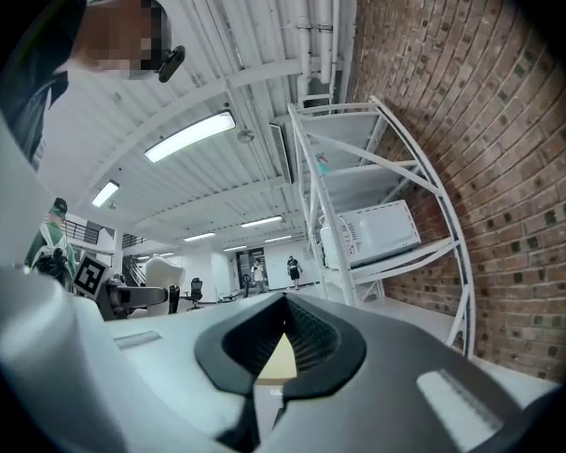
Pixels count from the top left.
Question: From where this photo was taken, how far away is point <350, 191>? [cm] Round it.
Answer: 70 cm or so.

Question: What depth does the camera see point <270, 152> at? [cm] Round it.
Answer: Approximately 205 cm.

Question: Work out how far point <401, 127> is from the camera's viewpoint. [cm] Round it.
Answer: Roughly 51 cm.

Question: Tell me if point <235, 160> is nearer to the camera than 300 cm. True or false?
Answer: True.

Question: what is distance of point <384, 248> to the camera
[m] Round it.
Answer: That's 0.52 m.

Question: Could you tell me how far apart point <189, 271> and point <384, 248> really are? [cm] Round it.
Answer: Just about 552 cm.

